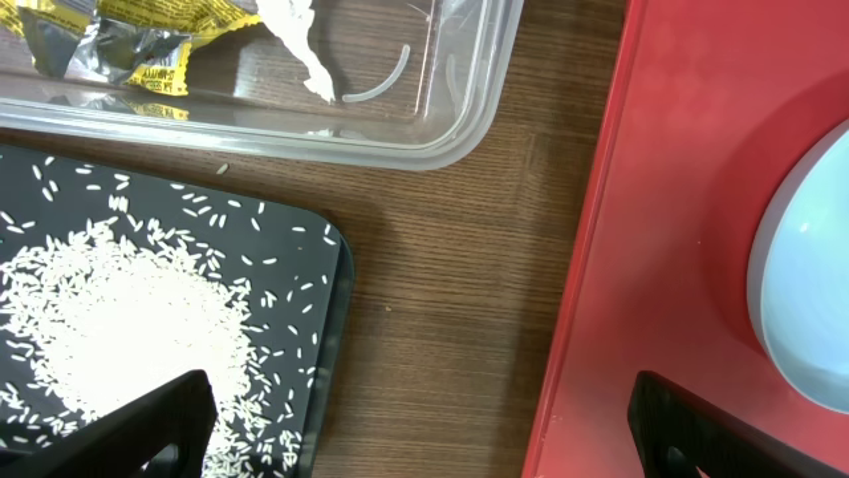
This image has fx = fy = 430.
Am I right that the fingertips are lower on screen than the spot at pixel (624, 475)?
No.
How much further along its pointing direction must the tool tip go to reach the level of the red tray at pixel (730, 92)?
~0.153 m.
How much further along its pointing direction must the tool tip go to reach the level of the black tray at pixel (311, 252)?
~0.118 m.
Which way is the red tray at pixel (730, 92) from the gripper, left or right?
Right.
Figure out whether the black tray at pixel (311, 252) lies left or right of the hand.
Left.
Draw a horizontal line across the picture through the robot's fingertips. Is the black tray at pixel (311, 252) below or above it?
Above.
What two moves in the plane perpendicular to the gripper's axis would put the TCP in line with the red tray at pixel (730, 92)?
Right by 0.152 m, then up by 0.045 m.
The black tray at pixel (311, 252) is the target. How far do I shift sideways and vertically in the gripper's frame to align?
Left by 0.056 m, then down by 0.027 m.
